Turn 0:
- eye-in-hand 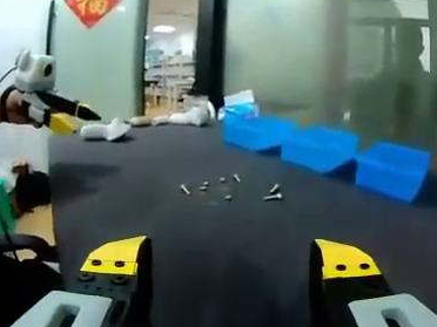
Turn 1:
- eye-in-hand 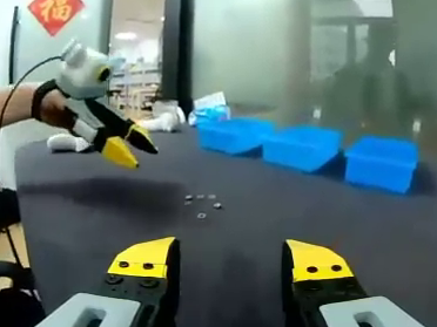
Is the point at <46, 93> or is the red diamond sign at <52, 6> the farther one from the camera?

red diamond sign at <52, 6>

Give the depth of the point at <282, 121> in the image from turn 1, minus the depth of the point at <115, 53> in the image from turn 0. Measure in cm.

-85.4

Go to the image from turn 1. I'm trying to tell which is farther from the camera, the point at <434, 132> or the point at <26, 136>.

point at <26, 136>

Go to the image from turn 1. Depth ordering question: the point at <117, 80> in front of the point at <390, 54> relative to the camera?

no

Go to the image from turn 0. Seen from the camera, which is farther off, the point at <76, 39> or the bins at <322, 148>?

point at <76, 39>

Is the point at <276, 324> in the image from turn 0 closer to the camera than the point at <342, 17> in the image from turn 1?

yes

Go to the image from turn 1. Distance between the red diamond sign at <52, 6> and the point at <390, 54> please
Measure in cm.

195.2

